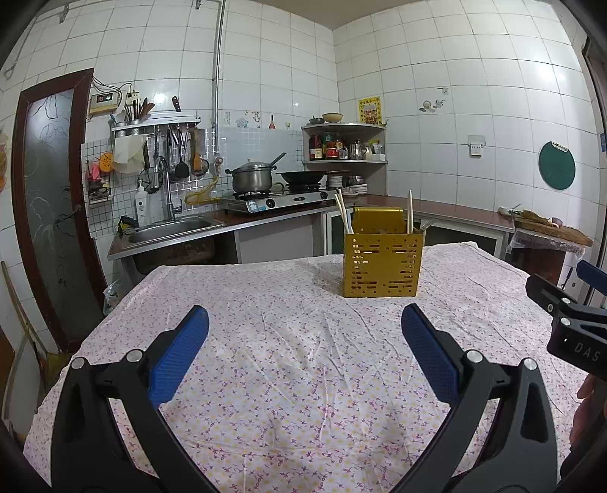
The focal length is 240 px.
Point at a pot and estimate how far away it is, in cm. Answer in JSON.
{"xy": [253, 177], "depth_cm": 130.7}
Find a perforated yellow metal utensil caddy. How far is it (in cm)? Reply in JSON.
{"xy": [382, 257], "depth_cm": 42.3}
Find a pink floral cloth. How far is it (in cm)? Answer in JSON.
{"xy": [304, 391], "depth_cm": 24.0}
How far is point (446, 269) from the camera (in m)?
0.526
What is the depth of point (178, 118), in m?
1.176
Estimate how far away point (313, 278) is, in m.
0.534
